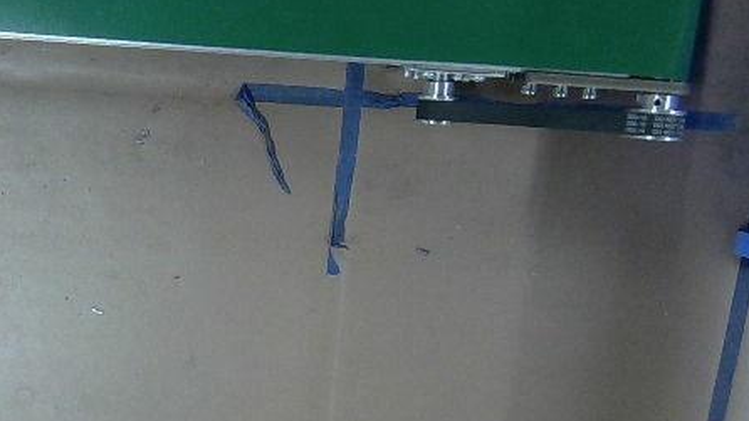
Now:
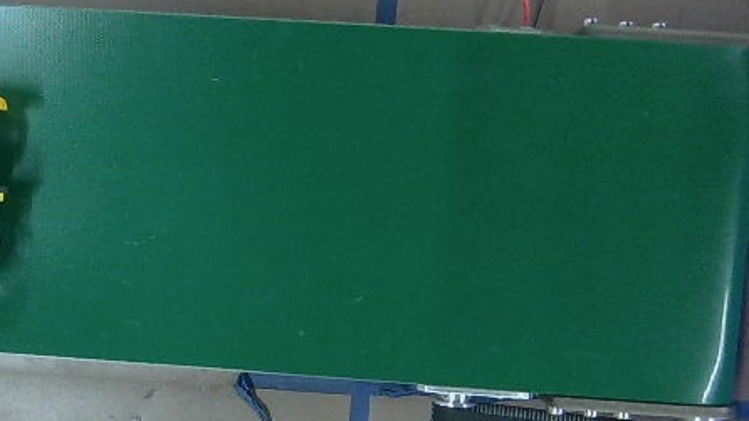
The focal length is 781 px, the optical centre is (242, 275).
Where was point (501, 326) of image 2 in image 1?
[482, 4]
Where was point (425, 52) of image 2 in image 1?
out of view
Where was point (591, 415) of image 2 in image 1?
[562, 91]
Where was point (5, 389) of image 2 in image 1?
[23, 104]
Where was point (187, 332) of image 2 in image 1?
[193, 13]
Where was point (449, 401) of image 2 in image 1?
[433, 93]
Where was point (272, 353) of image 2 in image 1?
[272, 32]
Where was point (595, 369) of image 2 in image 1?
[566, 45]
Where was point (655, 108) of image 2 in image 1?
out of view
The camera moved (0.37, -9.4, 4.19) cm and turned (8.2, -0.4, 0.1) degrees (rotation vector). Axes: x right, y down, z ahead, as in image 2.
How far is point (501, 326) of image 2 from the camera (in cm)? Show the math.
In image 1: (482, 4)
Lens distortion: small
With the camera's turn undone = (482, 4) rotated by (-8.2, 0.4, -0.1) degrees = (478, 123)
Parallax in y = 123 - 326 = -203 px
Pixels from centre = 123 - 275 = -152 px
Depth = (focal length × move down - pixels from centre × move ahead) / parallax = (781 × (-9.4) - (-152) × 4.19) / (-203) = (-7341.4 - (-636.88)) / (-203) = -6704.52 / (-203) = 33.0 cm
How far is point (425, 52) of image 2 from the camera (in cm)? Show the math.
In image 1: out of view, so can't triangulate
Depth ≈ 32.5 cm
